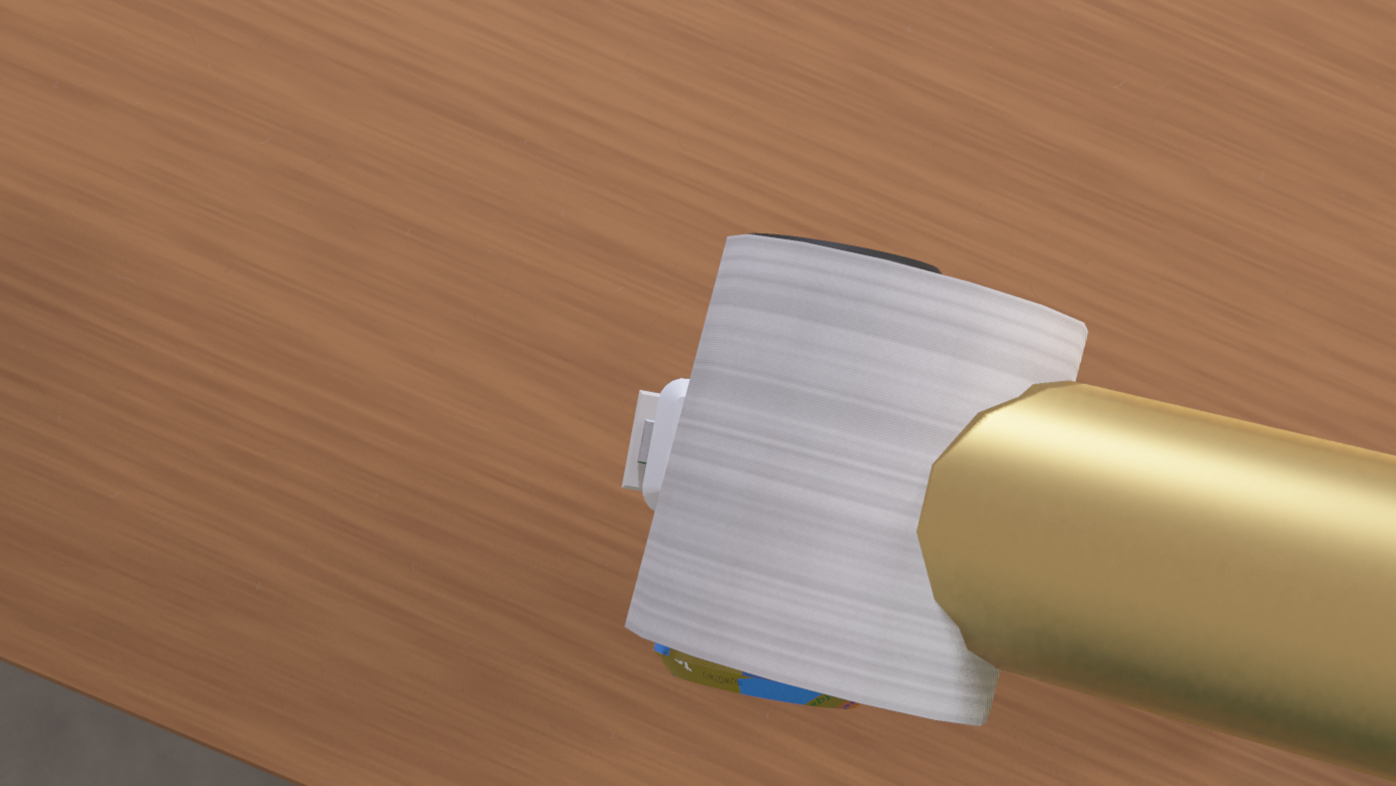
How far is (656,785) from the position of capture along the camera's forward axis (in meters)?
1.033

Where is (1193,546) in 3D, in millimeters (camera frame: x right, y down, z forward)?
(95, 29, 477)

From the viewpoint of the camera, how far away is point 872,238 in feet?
3.410

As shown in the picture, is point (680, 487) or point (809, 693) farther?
point (809, 693)

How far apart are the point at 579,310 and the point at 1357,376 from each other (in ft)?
1.074

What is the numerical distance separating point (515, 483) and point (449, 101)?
163mm

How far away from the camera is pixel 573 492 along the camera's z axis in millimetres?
1036

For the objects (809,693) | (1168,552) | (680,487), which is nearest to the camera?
(1168,552)

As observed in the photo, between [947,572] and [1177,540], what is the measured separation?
0.048 m

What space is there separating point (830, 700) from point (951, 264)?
0.337m

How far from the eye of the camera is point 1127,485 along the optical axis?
48.6 centimetres

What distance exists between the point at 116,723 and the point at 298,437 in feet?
2.185

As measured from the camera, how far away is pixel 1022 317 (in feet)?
1.660

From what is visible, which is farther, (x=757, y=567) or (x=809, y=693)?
(x=809, y=693)

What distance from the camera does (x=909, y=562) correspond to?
1.639ft

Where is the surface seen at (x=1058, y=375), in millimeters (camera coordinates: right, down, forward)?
(75, -4, 518)

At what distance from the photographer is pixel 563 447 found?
1037 mm

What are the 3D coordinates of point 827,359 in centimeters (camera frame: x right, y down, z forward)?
(2.6, -0.7, 50.2)

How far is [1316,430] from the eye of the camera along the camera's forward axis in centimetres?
103.8

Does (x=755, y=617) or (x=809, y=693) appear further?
(x=809, y=693)

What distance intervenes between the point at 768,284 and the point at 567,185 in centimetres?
53.5

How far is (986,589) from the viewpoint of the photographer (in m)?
0.496

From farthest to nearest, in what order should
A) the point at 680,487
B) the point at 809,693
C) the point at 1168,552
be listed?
the point at 809,693 > the point at 680,487 > the point at 1168,552
